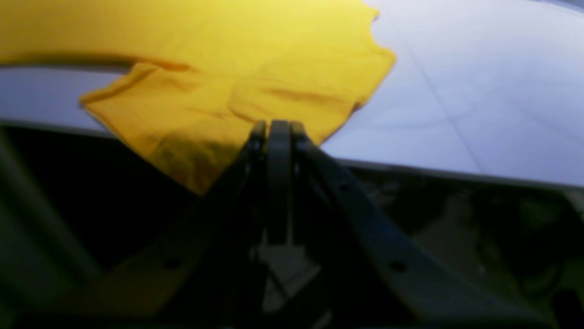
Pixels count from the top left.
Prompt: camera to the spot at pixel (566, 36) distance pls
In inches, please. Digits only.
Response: 22.2

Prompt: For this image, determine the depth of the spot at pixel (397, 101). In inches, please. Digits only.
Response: 12.5

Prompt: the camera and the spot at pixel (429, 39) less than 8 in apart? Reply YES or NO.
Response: NO

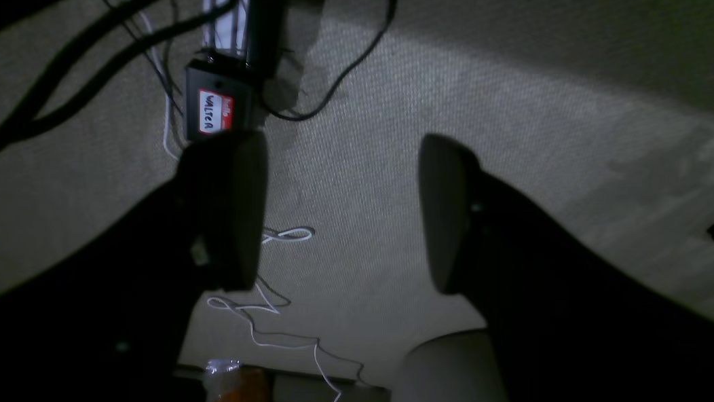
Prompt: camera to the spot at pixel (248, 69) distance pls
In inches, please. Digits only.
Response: 8.0

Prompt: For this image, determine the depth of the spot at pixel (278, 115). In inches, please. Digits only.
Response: 8.9

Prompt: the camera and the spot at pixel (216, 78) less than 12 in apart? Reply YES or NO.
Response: YES

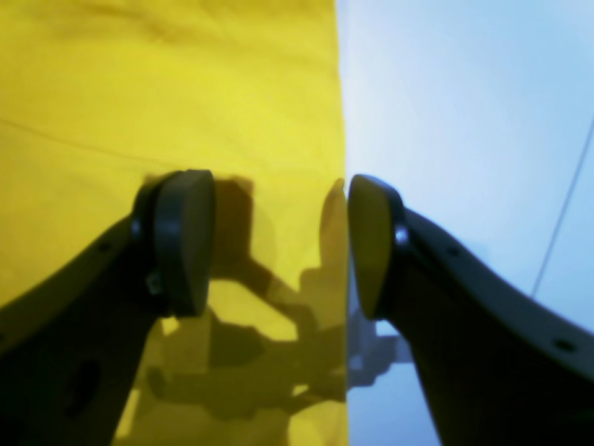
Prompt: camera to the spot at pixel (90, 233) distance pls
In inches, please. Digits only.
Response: 4.8

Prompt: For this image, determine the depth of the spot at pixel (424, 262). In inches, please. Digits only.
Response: 3.0

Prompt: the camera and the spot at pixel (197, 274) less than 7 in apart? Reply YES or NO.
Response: YES

